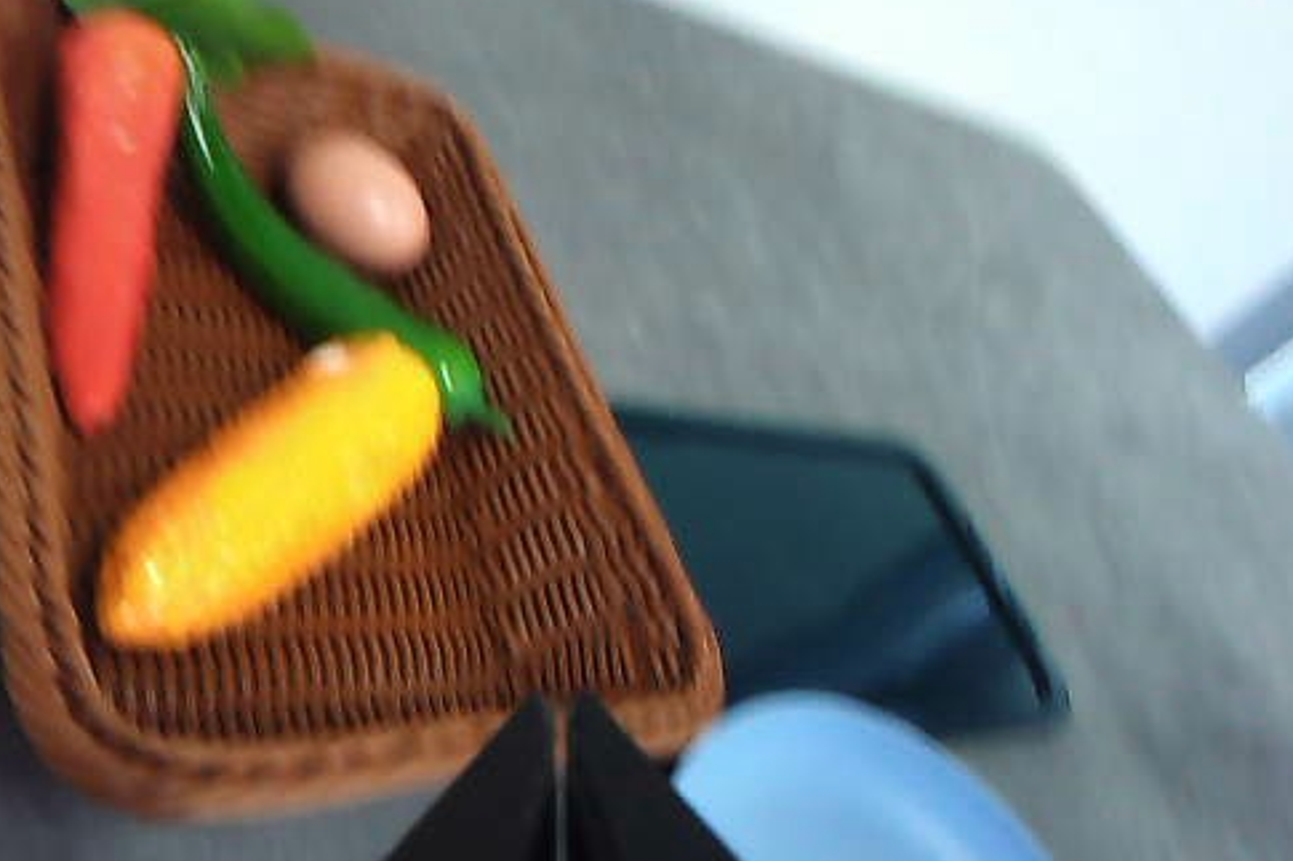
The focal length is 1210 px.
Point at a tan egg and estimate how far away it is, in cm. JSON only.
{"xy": [358, 203], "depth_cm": 44.3}
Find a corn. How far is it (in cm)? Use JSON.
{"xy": [267, 486], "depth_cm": 32.0}
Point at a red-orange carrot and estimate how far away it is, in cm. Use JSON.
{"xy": [113, 209], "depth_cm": 36.5}
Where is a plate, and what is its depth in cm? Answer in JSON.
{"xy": [902, 859], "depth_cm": 43.5}
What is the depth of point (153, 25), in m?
0.396
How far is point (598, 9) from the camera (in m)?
0.808
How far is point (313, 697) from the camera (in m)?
0.340
